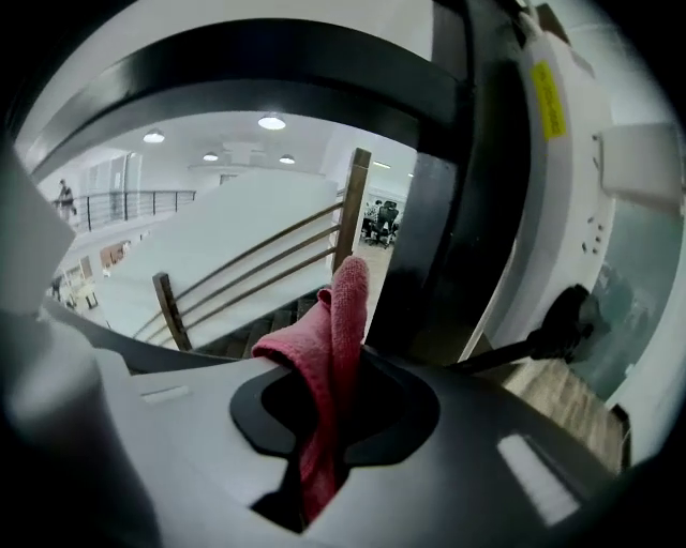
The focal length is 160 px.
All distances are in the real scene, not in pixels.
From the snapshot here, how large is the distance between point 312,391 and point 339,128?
3.648 metres

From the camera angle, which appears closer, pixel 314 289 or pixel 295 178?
pixel 295 178

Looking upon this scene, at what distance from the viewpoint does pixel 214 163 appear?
4.620 meters

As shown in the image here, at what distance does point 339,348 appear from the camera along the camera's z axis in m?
0.081

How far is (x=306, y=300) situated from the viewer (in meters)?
1.472

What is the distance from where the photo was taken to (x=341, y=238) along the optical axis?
1.347 meters

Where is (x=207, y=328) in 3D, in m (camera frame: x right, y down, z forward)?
(-1.537, 0.686, 1.488)

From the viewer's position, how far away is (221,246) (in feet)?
4.138

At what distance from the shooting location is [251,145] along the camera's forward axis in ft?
13.632

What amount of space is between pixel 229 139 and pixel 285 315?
6.288 m

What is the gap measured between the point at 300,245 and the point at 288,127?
469.4cm

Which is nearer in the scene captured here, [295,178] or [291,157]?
[295,178]

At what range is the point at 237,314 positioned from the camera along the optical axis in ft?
4.889

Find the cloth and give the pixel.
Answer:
[330,344]

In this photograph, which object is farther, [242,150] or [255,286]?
[242,150]

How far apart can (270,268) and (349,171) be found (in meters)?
1.075

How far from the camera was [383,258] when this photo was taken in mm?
2880

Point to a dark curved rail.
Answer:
(269, 75)

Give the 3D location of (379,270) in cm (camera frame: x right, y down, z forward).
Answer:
(54.5, 2.1, 221.2)
